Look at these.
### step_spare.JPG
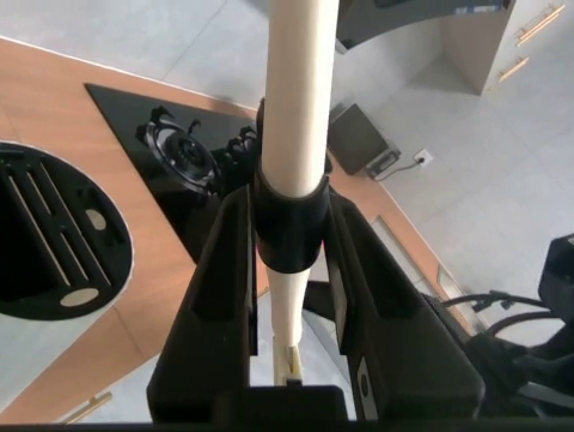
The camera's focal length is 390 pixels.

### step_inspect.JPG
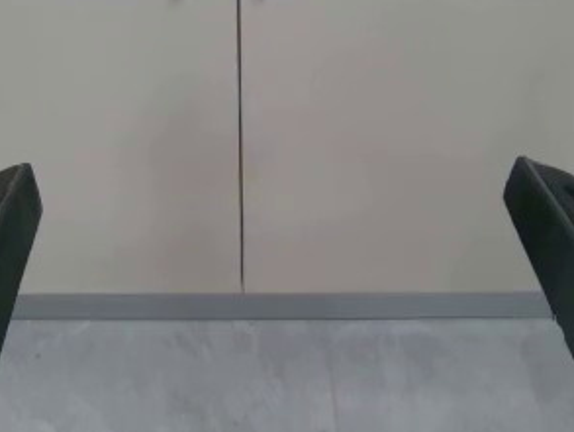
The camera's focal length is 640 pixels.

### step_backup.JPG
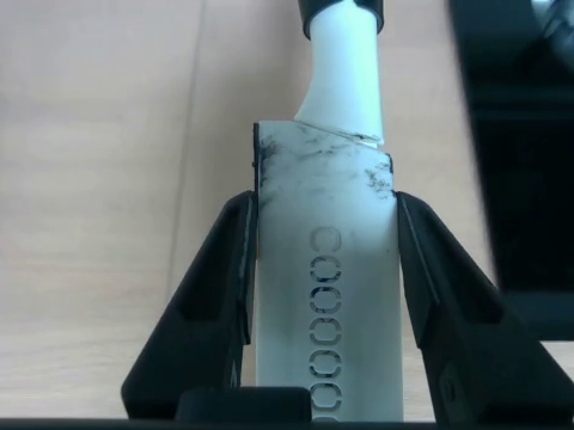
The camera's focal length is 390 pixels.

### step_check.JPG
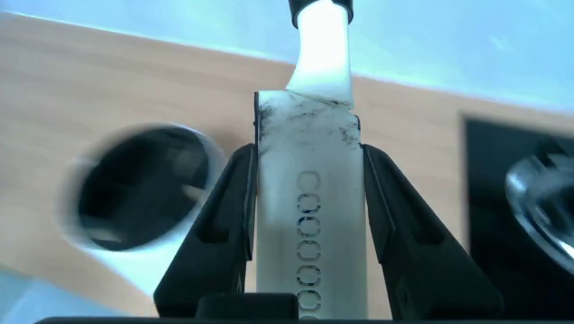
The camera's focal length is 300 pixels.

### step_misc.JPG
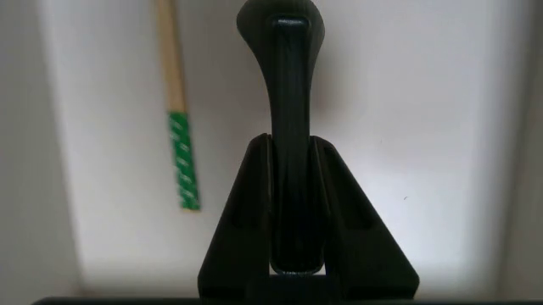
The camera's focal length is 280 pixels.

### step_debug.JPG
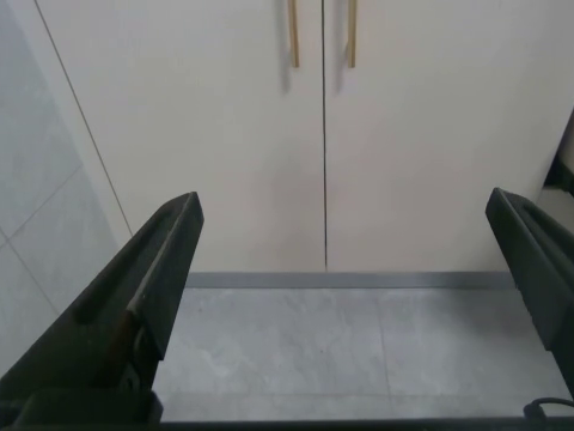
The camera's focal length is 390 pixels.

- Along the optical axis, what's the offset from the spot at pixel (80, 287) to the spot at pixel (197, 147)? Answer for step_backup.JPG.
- 1.4 inches
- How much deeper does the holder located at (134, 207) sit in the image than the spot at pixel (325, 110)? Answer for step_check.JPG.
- 5.5 inches
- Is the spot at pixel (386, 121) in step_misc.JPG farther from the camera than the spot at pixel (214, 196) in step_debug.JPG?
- No
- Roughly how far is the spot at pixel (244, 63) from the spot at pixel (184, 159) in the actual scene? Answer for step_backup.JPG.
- 3.7 inches
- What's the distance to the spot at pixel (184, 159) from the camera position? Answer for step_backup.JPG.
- 10.7 inches
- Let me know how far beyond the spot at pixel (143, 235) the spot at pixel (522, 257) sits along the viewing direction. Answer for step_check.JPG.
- 6.3 inches
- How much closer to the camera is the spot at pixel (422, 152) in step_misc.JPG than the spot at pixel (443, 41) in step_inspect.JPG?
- 18.2 inches
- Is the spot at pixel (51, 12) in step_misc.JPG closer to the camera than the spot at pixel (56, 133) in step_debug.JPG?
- Yes
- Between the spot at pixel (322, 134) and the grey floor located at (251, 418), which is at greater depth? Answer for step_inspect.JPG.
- The grey floor located at (251, 418)
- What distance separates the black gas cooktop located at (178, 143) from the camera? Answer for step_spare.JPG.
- 31.2 inches
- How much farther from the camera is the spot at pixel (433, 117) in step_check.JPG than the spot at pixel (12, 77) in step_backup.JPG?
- 11.9 inches
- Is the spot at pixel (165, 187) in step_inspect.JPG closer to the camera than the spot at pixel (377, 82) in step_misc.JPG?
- No
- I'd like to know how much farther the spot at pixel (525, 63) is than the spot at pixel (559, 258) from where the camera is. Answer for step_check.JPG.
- 5.0 inches
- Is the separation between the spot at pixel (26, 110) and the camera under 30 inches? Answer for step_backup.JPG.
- Yes
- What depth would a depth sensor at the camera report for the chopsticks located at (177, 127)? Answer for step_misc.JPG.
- 8.1 inches
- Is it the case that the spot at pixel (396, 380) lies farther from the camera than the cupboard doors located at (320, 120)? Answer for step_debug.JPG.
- Yes
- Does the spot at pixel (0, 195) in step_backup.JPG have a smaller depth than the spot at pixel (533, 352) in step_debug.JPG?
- Yes
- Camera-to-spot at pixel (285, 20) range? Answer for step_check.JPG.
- 24.7 inches
